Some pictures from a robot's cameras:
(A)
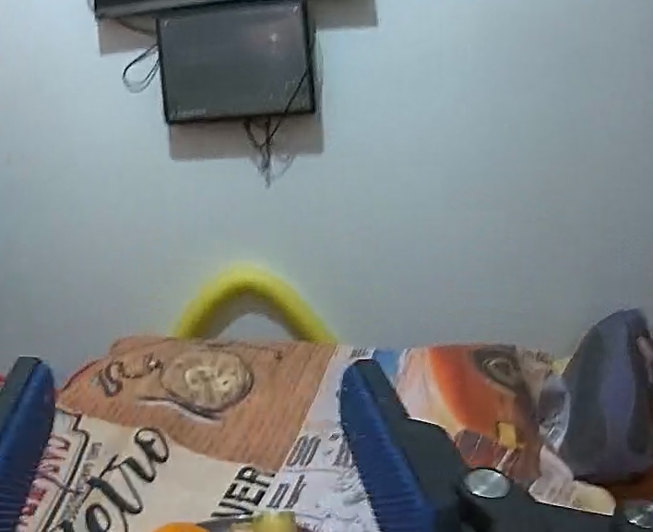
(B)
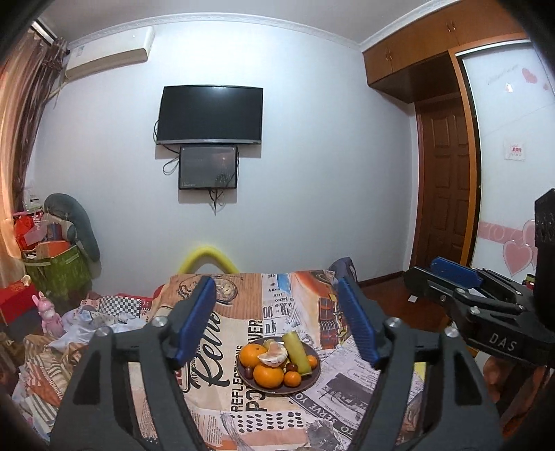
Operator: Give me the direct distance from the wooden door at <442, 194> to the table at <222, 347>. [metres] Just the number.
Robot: 2.20
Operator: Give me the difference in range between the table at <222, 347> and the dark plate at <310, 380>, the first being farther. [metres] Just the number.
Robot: 0.11
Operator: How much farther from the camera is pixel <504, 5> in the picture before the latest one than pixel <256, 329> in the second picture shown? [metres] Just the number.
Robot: 0.81
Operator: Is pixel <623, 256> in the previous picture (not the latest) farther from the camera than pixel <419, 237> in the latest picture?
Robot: No
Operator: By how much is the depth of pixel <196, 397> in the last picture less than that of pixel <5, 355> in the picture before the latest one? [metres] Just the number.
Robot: 1.34
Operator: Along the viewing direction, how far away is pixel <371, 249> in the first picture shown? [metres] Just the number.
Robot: 1.54
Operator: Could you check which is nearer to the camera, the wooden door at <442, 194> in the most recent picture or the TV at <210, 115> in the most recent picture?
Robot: TV
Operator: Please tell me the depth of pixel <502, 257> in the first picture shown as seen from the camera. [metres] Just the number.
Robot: 1.55
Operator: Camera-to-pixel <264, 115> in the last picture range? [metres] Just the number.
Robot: 1.43
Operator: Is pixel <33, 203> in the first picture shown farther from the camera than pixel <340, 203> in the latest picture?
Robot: No
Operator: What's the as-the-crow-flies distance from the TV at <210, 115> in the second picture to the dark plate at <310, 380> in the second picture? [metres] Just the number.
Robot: 1.48
